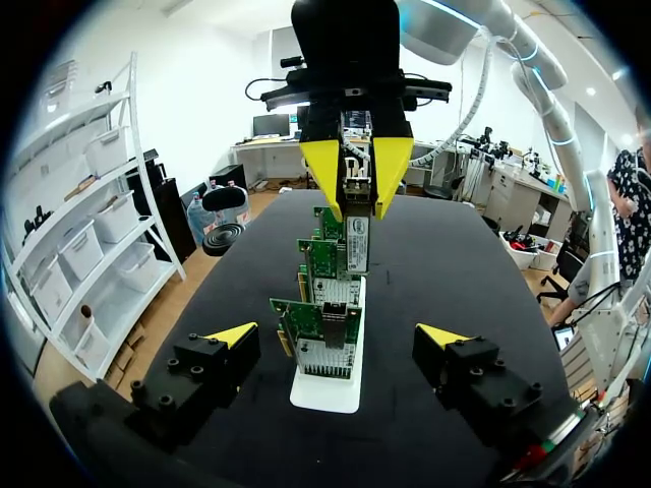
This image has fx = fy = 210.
[request] Is the network cards located at <322, 340> in excess of 9 in from the lens?
A: No B: Yes
[reply] A: No
[request] Now find how far the surface at <387, 377> is from the network cards located at <322, 340>.
A: 2.6 in B: 5.3 in C: 1.3 in D: 10.5 in
[reply] B: 5.3 in
[request] In three-dimensional space, how far apart are the surface at <184, 230> and the optical module located at <356, 245>?
A: 78.3 in B: 17.8 in C: 37.4 in D: 8.5 in
[reply] A: 78.3 in
